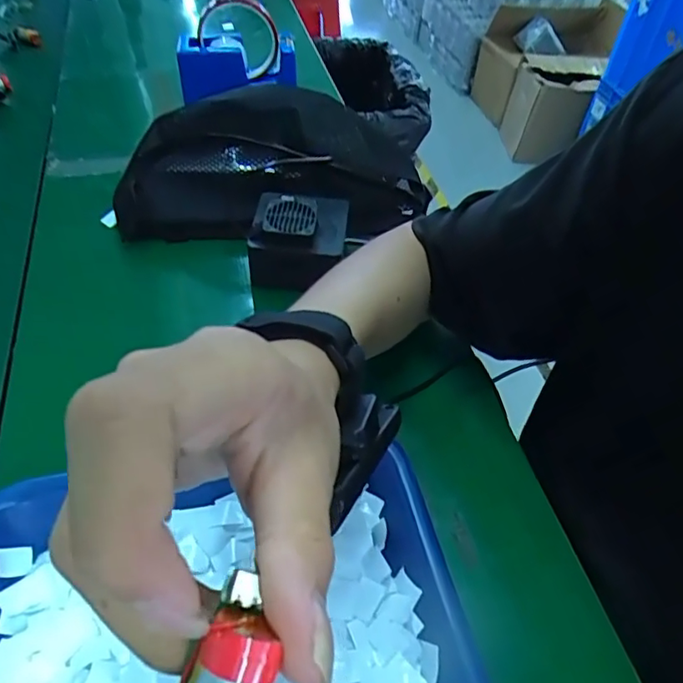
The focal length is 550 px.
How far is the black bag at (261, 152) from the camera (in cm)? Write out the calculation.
Opposite edges: (112, 201), (430, 194)
Physical span ≈ 30.4 cm
Span in the image = √((430 − 112)² + (201 − 194)²) = 318 px
Distance = focal length × physical span ÷ span in the image = 550 × 30.4 ÷ 318 = 52.6 cm
